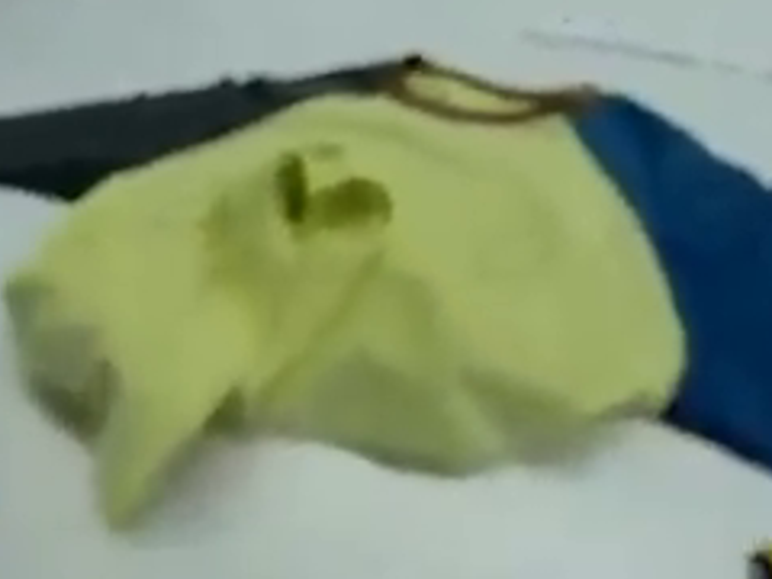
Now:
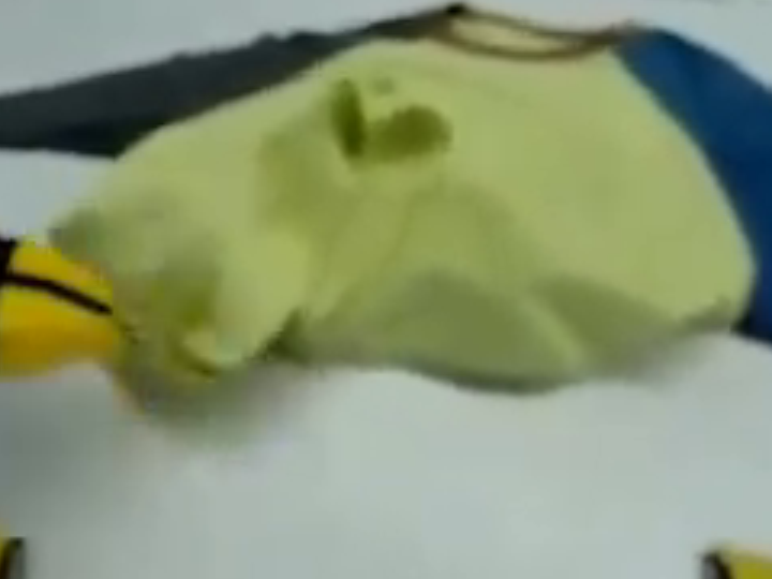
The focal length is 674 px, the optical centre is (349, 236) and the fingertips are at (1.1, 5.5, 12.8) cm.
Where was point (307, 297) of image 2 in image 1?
[248, 368]
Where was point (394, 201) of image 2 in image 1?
[336, 271]
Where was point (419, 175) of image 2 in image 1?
[362, 246]
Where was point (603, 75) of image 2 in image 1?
[554, 143]
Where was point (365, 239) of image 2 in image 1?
[306, 310]
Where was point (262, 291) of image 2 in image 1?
[204, 359]
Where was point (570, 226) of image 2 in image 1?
[506, 307]
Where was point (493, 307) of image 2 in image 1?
[424, 390]
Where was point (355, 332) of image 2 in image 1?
[290, 408]
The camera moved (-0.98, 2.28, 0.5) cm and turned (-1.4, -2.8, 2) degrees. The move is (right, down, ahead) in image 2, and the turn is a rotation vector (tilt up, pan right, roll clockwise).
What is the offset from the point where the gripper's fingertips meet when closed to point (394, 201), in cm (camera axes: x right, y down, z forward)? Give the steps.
Same point in image 1: (336, 271)
Lens distortion: small
With the camera's turn undone = (336, 271) rotated by (1.4, 2.8, -2) degrees = (370, 254)
Parallax in y = 254 - 201 = 53 px
Pixels from centre = 254 - 236 = 18 px
Depth = (focal length * move down - pixels from centre * move ahead) / parallax = (674 * 2.28 - 18 * 0.5) / 53 = (1536.72 - 9) / 53 = 1527.72 / 53 = 28.8 cm
Right of the camera = (x - centre x) * depth / focal length = (394 - 349) * 28.8 / 674 = 1.9 cm
Down from the camera = (y - centre y) * depth / focal length = (201 - 236) * 28.8 / 674 = -1.5 cm
From the fingertips = (right, down, depth) - fingertips = (1.9, -1.5, 28.8) - (1.1, 5.5, 12.8) = (0.8, -7.0, 16.0) cm
Is that point where the fingertips would close? no
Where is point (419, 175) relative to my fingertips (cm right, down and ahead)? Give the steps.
Same point in image 1: (362, 246)
Lens distortion: small
With the camera's turn undone = (362, 246) rotated by (1.4, 2.8, -2) degrees = (395, 228)
Parallax in y = 228 - 175 = 53 px
Pixels from centre = 228 - 236 = -8 px
Depth = (focal length * move down - pixels from centre * move ahead) / parallax = (674 * 2.28 - (-8) * 0.5) / 53 = (1536.72 - (-4)) / 53 = 1540.72 / 53 = 29.1 cm
Right of the camera = (x - centre x) * depth / focal length = (419 - 349) * 29.1 / 674 = 3.0 cm
Down from the camera = (y - centre y) * depth / focal length = (175 - 236) * 29.1 / 674 = -2.6 cm
From the fingertips = (right, down, depth) - fingertips = (3.0, -2.6, 29.1) - (1.1, 5.5, 12.8) = (1.9, -8.1, 16.3) cm
Is that point where the fingertips would close? no
